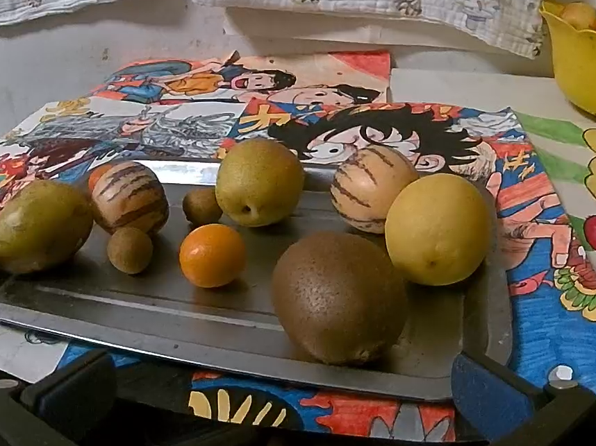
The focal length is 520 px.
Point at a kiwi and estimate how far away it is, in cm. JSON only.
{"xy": [129, 247], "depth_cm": 28.9}
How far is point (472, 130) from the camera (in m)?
0.446
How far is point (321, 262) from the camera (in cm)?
21.7
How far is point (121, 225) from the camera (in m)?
0.304
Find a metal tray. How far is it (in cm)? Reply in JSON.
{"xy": [156, 313], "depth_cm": 27.1}
